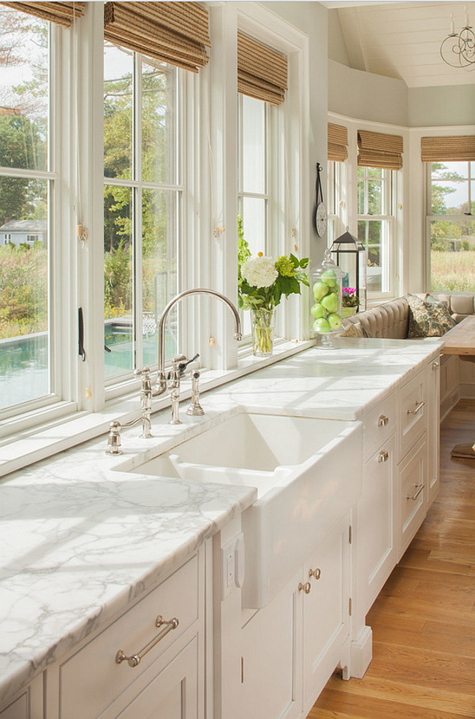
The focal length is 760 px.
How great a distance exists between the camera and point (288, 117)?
382cm

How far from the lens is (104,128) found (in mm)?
2396

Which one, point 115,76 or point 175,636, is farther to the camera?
point 115,76

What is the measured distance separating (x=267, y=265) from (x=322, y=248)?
102cm

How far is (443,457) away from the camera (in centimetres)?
514

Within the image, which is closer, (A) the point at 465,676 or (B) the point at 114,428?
(B) the point at 114,428

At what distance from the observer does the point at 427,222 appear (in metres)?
7.40

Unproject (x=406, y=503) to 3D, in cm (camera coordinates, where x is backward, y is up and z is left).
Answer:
(-322, -61, -71)

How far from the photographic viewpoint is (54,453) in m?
1.92

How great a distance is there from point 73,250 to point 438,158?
5.78 meters

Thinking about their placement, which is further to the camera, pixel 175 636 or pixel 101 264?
pixel 101 264

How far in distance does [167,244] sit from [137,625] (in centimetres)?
181

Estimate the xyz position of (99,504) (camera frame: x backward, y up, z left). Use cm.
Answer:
(-158, -30, 28)

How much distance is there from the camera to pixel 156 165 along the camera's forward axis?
272cm

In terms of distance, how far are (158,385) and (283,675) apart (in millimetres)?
877

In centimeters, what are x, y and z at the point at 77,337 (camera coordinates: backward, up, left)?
(-220, 6, 46)

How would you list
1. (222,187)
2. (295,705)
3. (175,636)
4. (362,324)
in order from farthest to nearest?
(362,324)
(222,187)
(295,705)
(175,636)

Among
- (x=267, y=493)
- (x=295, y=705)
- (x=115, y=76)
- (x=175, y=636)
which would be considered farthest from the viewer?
(x=115, y=76)

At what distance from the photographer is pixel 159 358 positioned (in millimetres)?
2178

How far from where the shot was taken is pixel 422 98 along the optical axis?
7172mm

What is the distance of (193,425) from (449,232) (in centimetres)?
577

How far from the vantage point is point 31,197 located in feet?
6.72

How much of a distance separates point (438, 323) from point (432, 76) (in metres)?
2.32
